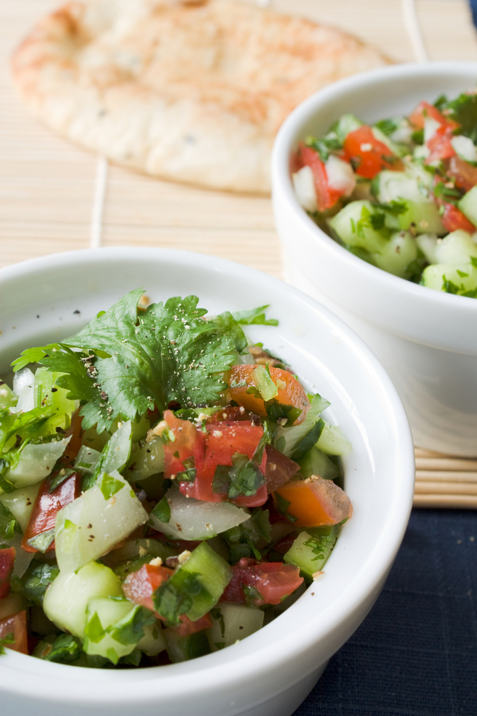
In camera coordinates, the cucumber skin @ <307, 553> has a depth of 8 in.
The length of the parsley leaf @ <144, 358> is about 2 in.
The distance separating the cucumber skin @ <307, 553> and the diced cucumber @ <197, 517> is roughly 1 in.
The camera is separated from the diced tomato @ <223, 455> by 8 in.
